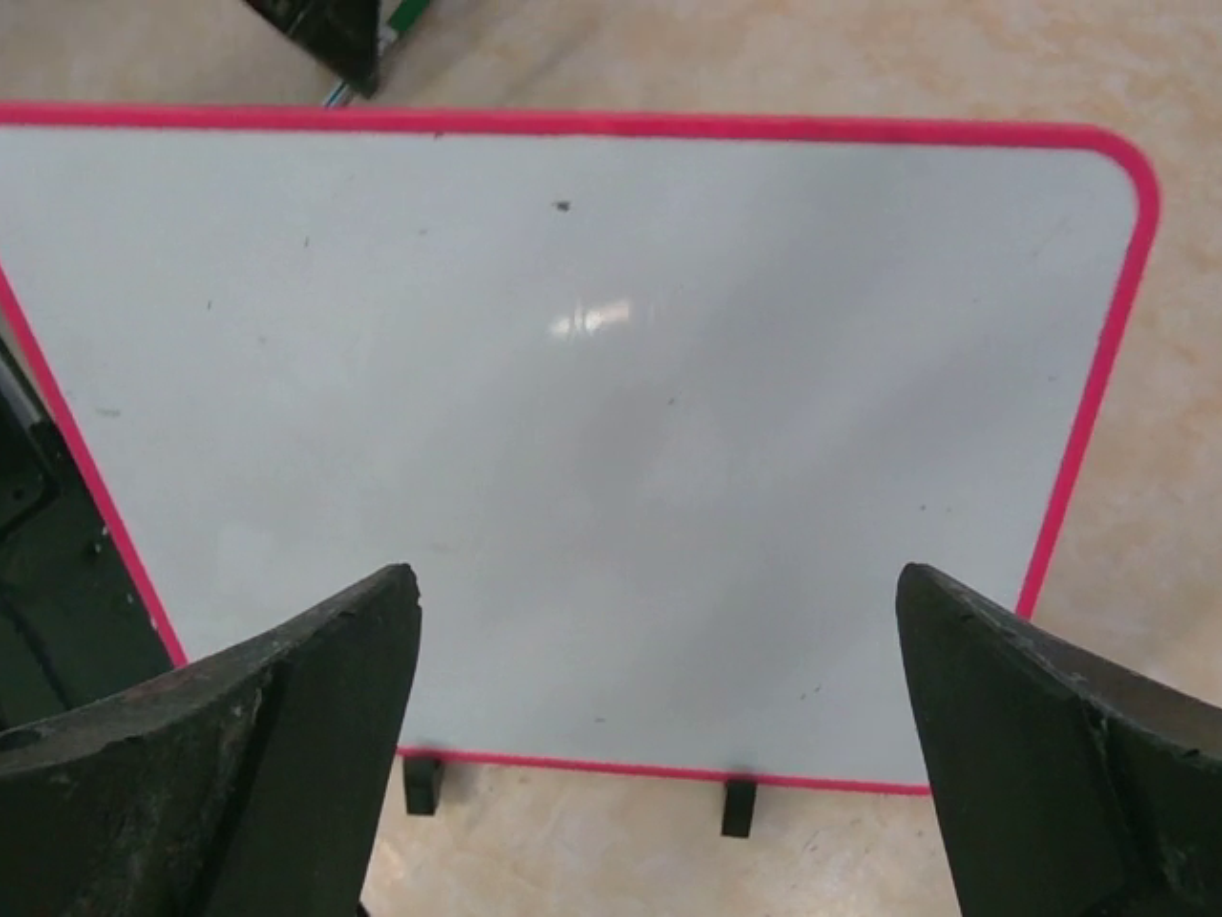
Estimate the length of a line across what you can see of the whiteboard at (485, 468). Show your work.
Physical size ≈ 34.8 cm
Endpoints: (77, 459), (1074, 481)
Apparent size = √((1074 - 77)² + (481 - 459)²) = 997 px
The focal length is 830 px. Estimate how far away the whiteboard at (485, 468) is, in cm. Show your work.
Depth = focal length × physical size / apparent size = 830 × 34.8 / 997 = 29.0 cm
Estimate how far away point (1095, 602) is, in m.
0.41
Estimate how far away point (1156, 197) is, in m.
0.22
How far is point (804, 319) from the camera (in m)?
0.24
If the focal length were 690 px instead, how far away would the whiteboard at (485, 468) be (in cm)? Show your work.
Depth = focal length × physical size / apparent size = 690 × 34.8 / 997 = 24.1 cm
